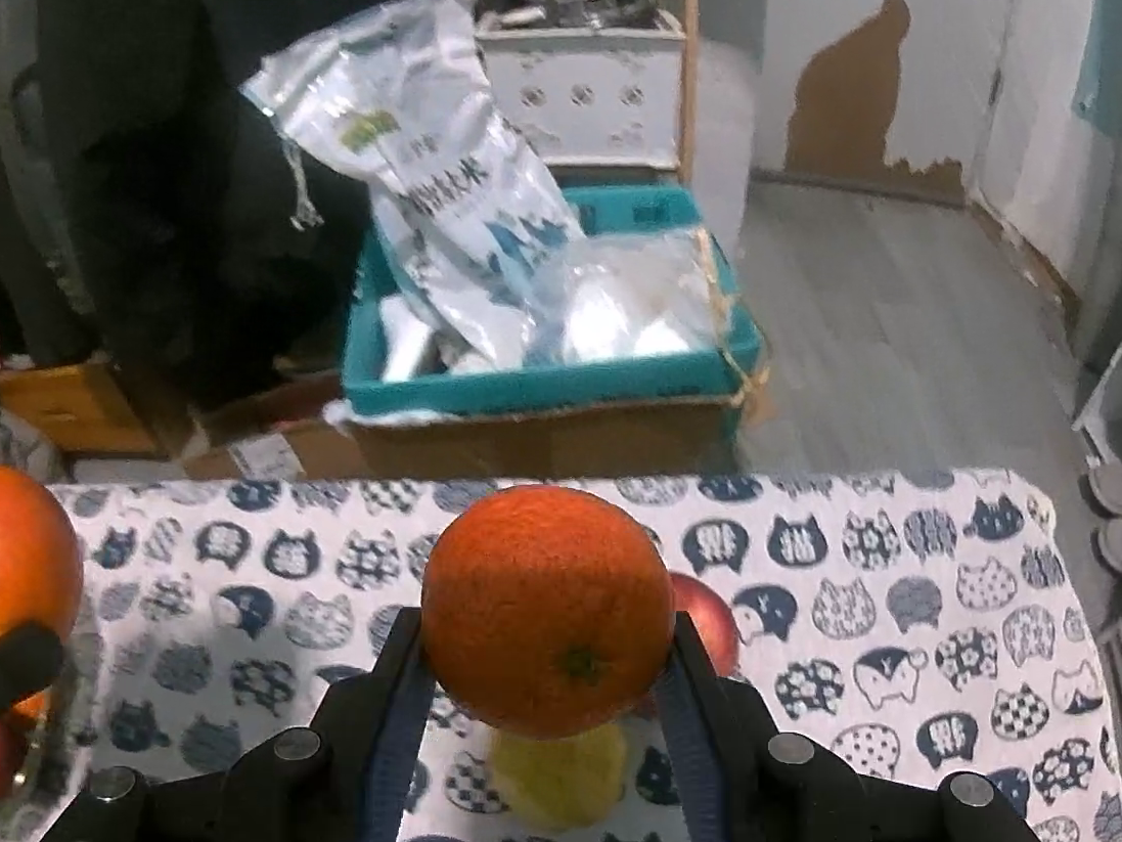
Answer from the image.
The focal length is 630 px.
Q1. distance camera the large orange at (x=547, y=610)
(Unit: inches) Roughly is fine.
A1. Looks like 4 inches.

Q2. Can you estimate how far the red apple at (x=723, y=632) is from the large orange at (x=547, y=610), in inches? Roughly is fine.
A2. Just about 9 inches.

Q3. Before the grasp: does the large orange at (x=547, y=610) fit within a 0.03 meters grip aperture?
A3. nope

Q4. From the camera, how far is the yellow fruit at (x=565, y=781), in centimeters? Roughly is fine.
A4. It's 25 centimeters away.

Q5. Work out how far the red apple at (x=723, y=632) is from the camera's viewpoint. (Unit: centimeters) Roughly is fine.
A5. The camera is 29 centimeters from the red apple at (x=723, y=632).

